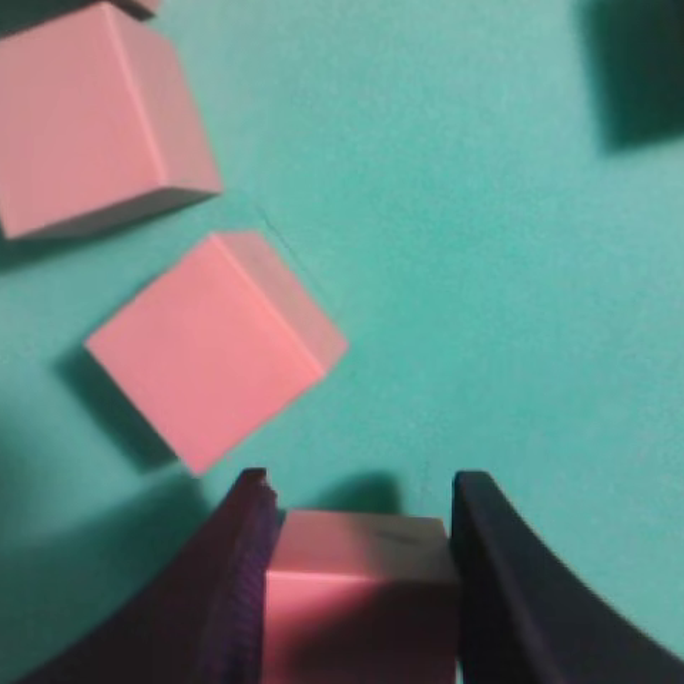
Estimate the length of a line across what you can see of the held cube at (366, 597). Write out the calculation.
True size ~ 2.7 cm
Edge pixels: (265, 597), (458, 597)
Apparent size = 458 - 265 = 193 px
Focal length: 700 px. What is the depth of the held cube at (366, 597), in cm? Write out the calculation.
Distance from the camera = focal length * true size / apparent size = 700 * 2.7 / 193 = 9.8 cm
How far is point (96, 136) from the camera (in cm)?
11.1
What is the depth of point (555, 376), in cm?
14.0
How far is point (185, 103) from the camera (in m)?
0.135
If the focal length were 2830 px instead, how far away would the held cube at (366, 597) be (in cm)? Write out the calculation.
Distance from the camera = focal length * true size / apparent size = 2830 * 2.7 / 193 = 39.6 cm
